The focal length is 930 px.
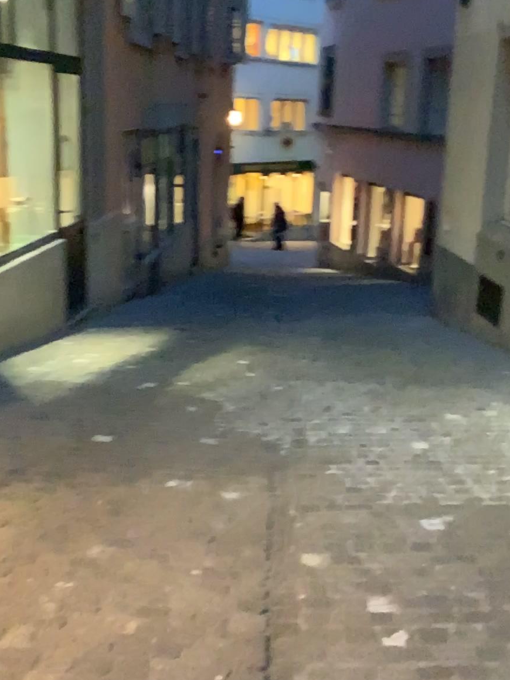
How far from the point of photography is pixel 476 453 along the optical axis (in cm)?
462

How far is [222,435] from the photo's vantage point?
4.89 metres

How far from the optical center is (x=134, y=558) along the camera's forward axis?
3170mm

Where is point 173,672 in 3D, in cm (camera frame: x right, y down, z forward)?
(-21, 87, 244)

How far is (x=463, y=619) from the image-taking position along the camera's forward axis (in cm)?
282

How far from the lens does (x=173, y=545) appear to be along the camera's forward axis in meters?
3.32

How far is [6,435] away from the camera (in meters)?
4.61

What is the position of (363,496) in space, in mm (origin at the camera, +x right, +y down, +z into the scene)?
(459, 669, 3947)

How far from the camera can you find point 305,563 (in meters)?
3.23

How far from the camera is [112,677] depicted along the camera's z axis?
2396 mm

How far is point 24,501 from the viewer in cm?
367
